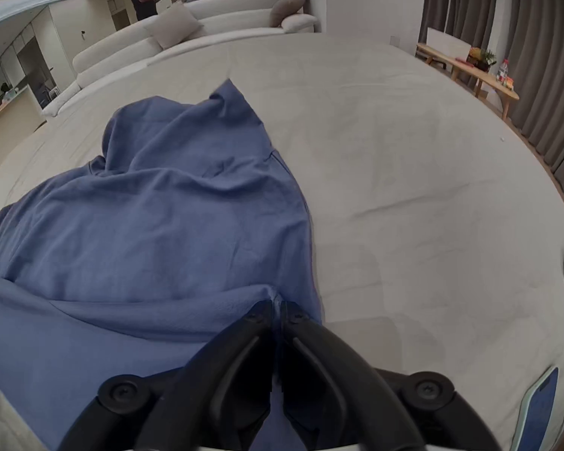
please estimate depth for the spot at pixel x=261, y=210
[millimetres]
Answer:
Approximately 134 mm.
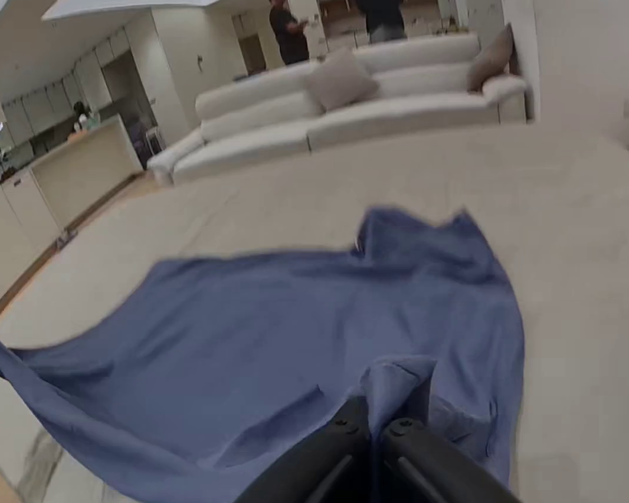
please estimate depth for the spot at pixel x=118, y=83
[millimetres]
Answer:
Approximately 4954 mm.
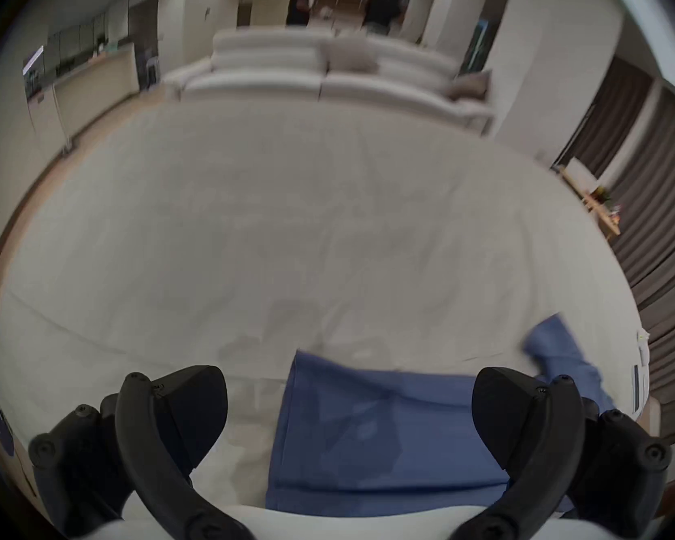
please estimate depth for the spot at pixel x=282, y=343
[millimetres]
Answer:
Approximately 202 mm.
